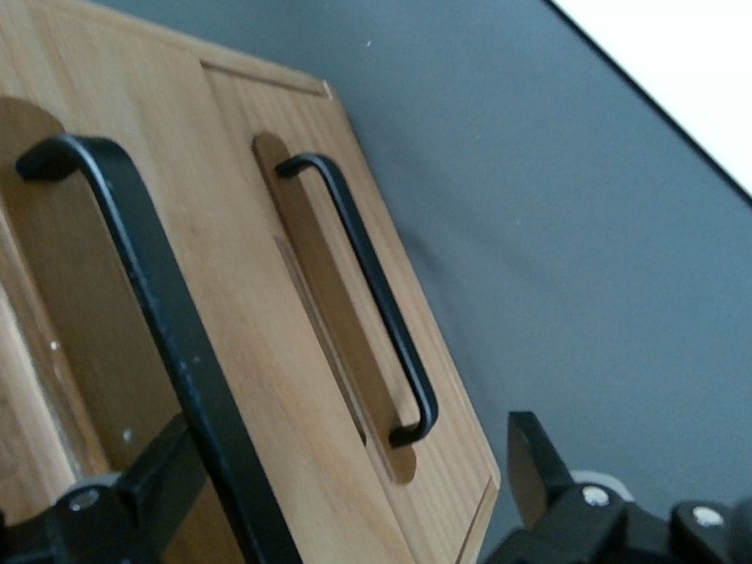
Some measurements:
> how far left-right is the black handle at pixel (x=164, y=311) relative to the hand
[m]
Left 0.053 meters.
